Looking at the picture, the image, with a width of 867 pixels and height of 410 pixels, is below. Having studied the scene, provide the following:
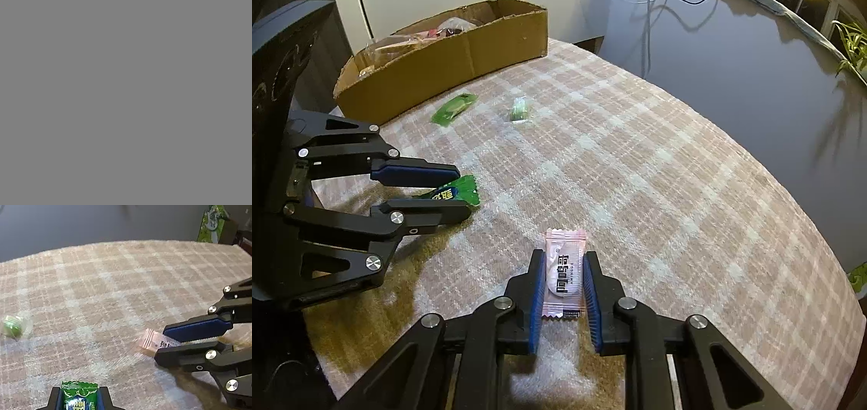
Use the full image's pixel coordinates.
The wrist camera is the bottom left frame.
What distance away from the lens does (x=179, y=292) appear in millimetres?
229

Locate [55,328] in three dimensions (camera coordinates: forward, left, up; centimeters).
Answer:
(16.1, 6.2, -1.8)

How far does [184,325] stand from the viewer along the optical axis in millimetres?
152

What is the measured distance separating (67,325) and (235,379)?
0.139 metres

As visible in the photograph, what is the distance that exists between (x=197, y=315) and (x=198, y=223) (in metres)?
0.837

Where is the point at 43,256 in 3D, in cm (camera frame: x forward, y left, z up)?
(25.3, 11.3, 7.6)

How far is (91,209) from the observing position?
0.624 meters

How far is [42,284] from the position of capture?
0.204m

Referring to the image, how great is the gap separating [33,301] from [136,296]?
4.31 inches

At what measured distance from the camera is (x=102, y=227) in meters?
0.688

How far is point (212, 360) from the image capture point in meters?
0.107

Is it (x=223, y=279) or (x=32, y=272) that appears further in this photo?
(x=223, y=279)

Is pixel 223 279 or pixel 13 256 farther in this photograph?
pixel 13 256

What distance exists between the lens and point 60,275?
22.2cm

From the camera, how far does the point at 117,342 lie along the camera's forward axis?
6.33 inches

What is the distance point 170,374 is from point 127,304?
8.4cm

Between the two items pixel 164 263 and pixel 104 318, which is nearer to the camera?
pixel 104 318
